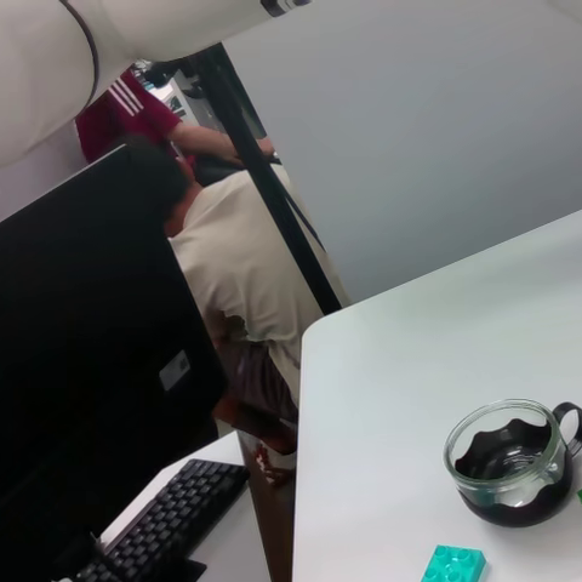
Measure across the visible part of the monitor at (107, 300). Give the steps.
Real span ≈ 41.1 cm
Edge pixels: (107, 154), (107, 525)
Span in pixels = 525 − 154 = 371 px
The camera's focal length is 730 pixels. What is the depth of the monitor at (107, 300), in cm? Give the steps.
Distance = focal length × real span / span in pixels = 730 × 41.1 / 371 = 80.9 cm
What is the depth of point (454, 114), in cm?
83.5
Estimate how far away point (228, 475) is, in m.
0.93
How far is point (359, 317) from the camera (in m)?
0.78
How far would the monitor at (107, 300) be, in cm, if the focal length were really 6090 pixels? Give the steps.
Distance = focal length × real span / span in pixels = 6090 × 41.1 / 371 = 674.7 cm
